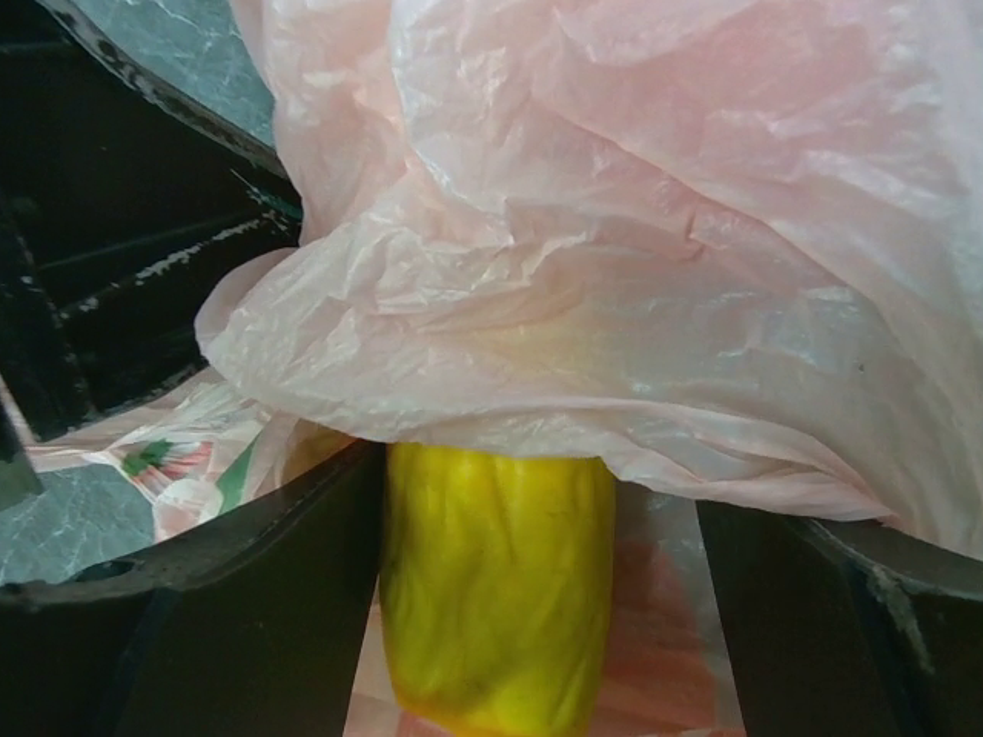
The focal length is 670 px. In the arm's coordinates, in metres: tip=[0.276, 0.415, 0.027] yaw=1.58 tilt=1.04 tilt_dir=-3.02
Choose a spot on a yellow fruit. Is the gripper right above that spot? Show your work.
Yellow fruit: pixel (501, 599)
Where the gripper would land: (543, 447)
Offset right in the image ≈ 0.000 m
Offset up in the image ≈ -0.026 m
Image right, in the arm's axes = (cos(yaw), sin(yaw)) = (cos(1.58), sin(1.58)) = (-0.009, 1.000)
Image up, in the arm's axes = (-sin(yaw), cos(yaw)) = (-1.000, -0.009)
Move = offset right × image right + offset up × image up = 0.000 × (-0.009, 1.000) + (-0.026) × (-1.000, -0.009) = (0.026, 0.000) m
New position = tip + move = (0.276, 0.415) + (0.026, 0.000) = (0.302, 0.415) m
Distance to move = √(0.026² + 0.000²) = 0.026 m
Lined up (within 0.02 m)? 0.026 ≥ 0.02, so no
